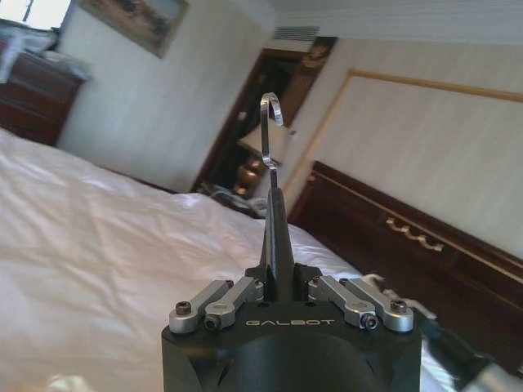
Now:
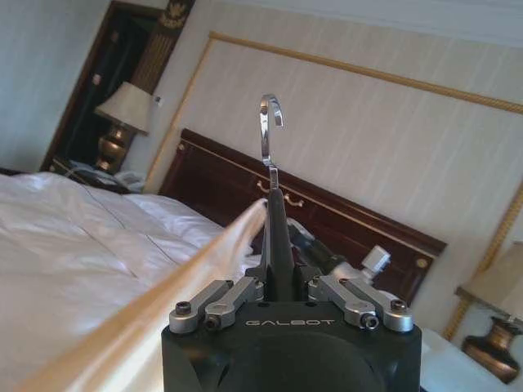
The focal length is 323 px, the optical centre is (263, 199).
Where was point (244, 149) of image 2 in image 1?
[375, 184]
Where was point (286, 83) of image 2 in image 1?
[429, 116]
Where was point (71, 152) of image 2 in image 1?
[215, 178]
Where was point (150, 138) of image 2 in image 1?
[283, 168]
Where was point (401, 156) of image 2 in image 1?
out of view
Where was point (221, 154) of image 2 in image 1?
[350, 188]
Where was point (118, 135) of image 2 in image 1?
[255, 165]
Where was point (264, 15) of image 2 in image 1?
[408, 49]
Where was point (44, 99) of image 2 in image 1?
[200, 132]
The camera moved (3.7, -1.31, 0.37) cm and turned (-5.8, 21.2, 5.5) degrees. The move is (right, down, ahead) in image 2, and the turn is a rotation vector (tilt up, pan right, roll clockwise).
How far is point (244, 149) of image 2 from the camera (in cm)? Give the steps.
In image 1: (375, 184)
Lens distortion: small
Corrected for the turn = (375, 184) rotated by (5.8, -21.2, -5.5) degrees = (248, 148)
Disparity in x = 248 - 244 = 4 px, too small to triangulate
Depth by eye ≈ 232.1 cm
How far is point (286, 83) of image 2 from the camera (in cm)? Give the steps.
In image 1: (429, 116)
Lens distortion: small
Corrected for the turn = (429, 116) rotated by (5.8, -21.2, -5.5) degrees = (291, 81)
Disparity in x = 291 - 286 = 5 px, too small to triangulate
Depth by eye ≈ 225.9 cm
